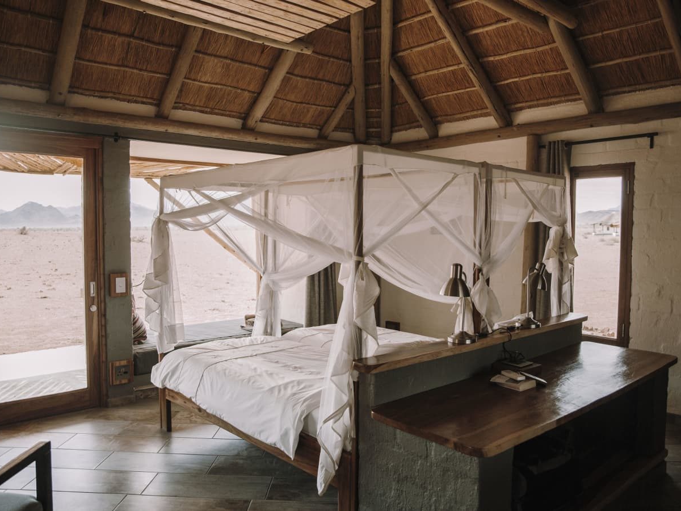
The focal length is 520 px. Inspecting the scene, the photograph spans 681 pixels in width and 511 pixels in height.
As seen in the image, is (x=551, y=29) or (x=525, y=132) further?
(x=525, y=132)

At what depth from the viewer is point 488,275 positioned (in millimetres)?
3268

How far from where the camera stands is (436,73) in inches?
211

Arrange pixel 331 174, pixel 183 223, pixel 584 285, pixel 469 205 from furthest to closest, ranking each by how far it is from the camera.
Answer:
pixel 584 285
pixel 183 223
pixel 469 205
pixel 331 174

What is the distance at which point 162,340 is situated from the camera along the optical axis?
4002 mm

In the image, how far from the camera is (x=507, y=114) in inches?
209

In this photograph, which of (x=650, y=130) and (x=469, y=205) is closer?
(x=469, y=205)

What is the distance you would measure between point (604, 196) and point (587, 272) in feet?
2.31

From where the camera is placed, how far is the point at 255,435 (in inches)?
117

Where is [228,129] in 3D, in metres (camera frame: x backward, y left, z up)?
(-5.31, 1.14, 1.27)

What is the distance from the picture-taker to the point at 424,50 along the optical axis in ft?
17.0

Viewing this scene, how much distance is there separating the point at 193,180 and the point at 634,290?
145 inches

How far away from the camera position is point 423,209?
2.90 meters

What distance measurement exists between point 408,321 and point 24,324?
4.00 m

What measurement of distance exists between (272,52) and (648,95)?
131 inches

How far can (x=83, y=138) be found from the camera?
4370 mm

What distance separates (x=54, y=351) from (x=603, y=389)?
163 inches

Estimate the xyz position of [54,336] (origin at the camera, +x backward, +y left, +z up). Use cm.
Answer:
(-439, 240, -68)

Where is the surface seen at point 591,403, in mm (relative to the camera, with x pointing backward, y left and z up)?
(-2472, -1180, -696)

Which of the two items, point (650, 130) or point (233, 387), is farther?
point (650, 130)

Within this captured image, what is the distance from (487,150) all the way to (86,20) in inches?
153

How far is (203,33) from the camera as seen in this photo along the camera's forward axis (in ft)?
14.9

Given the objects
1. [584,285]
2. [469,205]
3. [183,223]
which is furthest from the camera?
[584,285]
